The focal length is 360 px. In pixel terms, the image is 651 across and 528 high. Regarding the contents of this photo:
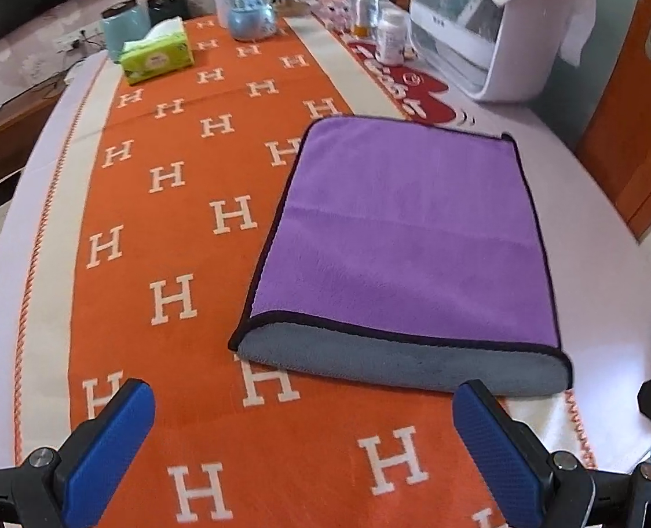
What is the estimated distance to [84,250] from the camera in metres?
0.337

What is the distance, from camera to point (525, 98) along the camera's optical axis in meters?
0.494

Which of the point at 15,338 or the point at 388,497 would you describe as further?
the point at 15,338

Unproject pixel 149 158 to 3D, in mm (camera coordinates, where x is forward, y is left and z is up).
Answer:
(419, 231, 145)

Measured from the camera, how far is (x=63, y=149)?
17.69 inches

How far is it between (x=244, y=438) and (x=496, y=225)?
1.059 feet

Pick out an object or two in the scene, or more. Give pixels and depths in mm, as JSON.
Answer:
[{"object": "white appliance", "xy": [493, 24], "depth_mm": 379}, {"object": "purple towel", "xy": [409, 232], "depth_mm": 344}, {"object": "orange H-patterned cloth", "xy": [186, 295], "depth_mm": 308}, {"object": "snow globe", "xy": [249, 9], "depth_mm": 570}, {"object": "green tissue box", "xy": [157, 55], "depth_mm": 522}]

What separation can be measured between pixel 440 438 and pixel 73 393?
1.055ft

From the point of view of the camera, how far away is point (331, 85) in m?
0.509

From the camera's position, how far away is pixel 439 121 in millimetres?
465

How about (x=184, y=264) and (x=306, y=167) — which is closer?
(x=184, y=264)

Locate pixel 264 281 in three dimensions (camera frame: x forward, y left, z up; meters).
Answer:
(0.312, 0.054, -0.016)

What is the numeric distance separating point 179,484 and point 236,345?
122 millimetres

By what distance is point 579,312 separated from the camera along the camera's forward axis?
0.304 m

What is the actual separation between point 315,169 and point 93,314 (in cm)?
28.2

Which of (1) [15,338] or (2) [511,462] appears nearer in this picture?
(2) [511,462]

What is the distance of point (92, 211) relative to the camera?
14.53 inches

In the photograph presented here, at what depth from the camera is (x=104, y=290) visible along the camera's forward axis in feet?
1.015
